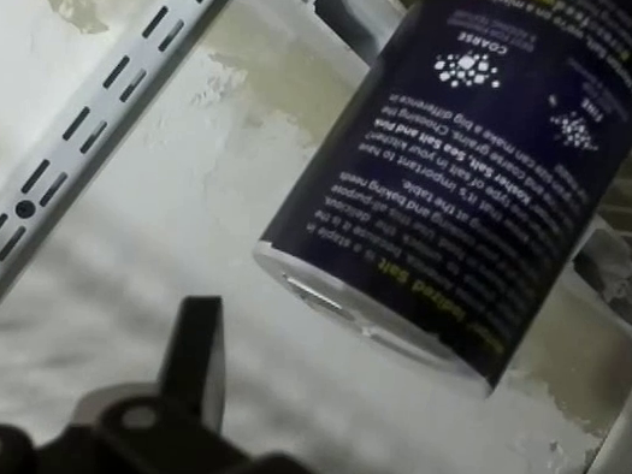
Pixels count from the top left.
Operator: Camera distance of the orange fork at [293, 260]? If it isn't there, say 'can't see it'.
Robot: can't see it
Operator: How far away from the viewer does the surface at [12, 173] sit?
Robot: Roughly 0.425 meters from the viewpoint.
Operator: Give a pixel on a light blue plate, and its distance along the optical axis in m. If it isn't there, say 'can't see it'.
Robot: can't see it
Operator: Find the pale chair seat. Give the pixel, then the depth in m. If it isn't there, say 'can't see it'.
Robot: can't see it
